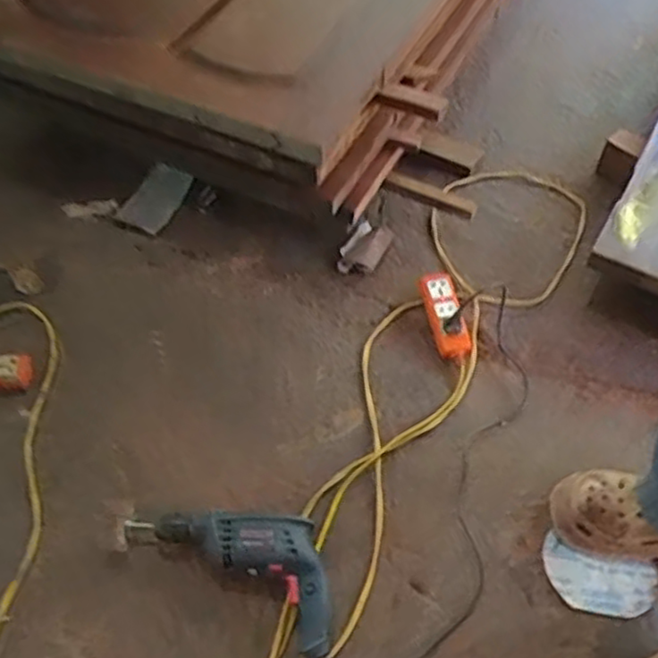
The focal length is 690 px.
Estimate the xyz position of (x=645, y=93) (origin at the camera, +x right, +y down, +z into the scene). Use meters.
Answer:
(0.734, -0.547, 1.612)

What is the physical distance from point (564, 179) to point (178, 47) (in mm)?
810

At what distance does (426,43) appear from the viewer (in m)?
1.381

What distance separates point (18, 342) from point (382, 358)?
0.655m

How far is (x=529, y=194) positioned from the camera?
143.2 cm

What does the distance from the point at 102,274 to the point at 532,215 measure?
848 mm

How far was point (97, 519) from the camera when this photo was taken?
1002 mm

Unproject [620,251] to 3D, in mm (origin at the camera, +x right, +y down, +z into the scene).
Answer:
(497, -132, 1184)

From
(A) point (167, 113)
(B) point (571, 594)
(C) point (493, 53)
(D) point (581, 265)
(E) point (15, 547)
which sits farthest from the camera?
(C) point (493, 53)

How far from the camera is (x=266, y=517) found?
0.967 metres

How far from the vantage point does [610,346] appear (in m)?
1.218

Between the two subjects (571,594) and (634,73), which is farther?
(634,73)

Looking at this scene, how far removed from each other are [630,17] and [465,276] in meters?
1.276

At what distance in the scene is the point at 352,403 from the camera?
3.717 ft

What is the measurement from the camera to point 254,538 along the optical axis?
924mm

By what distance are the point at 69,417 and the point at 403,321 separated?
58.0 cm

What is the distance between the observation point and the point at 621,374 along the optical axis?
3.889 ft

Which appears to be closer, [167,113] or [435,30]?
[167,113]

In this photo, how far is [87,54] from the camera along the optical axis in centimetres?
121.6

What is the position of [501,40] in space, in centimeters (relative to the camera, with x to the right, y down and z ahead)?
(41.9, -69.9, 168.1)

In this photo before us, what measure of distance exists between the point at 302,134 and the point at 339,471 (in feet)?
1.776

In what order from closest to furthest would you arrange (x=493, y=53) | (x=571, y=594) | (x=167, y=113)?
(x=571, y=594) → (x=167, y=113) → (x=493, y=53)
